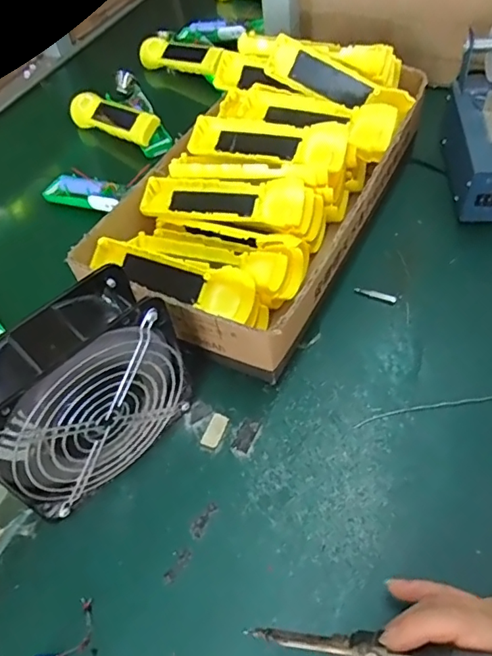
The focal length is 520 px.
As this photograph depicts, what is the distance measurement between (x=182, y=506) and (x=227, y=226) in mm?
267

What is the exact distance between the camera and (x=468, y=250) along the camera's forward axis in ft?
1.87

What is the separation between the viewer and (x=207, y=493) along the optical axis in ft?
1.36

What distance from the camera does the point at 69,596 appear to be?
37.7 cm

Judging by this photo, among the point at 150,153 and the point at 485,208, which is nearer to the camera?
the point at 485,208

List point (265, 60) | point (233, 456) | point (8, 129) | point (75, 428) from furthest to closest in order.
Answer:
point (8, 129), point (265, 60), point (233, 456), point (75, 428)

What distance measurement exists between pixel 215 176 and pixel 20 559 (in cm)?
38.9

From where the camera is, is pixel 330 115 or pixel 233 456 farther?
pixel 330 115

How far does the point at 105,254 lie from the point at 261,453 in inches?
9.56

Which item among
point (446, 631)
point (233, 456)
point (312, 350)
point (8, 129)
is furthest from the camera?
point (8, 129)

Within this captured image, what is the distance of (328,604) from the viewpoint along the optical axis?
35.7 cm

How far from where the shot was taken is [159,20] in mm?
1346

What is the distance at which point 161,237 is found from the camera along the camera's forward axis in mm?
550

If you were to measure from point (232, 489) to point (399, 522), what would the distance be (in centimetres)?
12.8

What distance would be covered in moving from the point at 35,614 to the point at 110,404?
160mm

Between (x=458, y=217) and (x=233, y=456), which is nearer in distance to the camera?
(x=233, y=456)

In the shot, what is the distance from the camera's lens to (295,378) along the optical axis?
1.546 ft

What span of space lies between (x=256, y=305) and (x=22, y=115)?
750mm

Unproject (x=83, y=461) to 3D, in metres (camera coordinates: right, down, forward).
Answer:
(-0.118, 0.097, 0.378)

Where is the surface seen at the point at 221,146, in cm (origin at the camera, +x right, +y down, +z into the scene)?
(-2.7, -20.1, 57.6)

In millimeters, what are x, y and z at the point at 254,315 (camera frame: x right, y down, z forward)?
(7, -12, 468)

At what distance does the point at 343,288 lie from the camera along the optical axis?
53.4 centimetres

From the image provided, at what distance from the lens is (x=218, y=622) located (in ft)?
1.17
